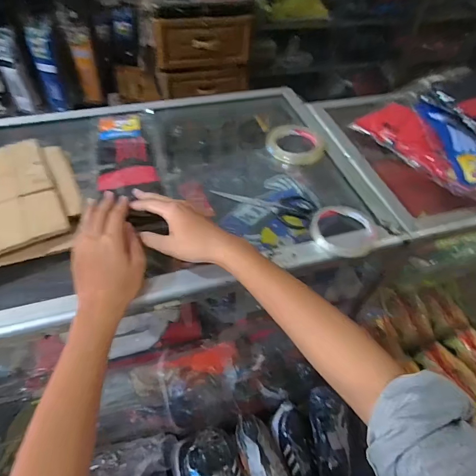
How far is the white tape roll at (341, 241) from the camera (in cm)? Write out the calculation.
Endpoints: (309, 230), (377, 230)
Actual size ≈ 9.4 cm
Apparent size = 377 - 309 = 68 px
Focal length ≈ 340 px
Distance from the camera = focal length × actual size / apparent size = 340 × 9.4 / 68 = 47.0 cm
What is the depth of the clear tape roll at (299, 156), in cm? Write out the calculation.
Endpoints: (265, 145), (324, 146)
Actual size ≈ 10.4 cm
Apparent size = √((324 - 265)² + (146 - 145)²) = 59 px
Distance from the camera = focal length × actual size / apparent size = 340 × 10.4 / 59 = 59.9 cm
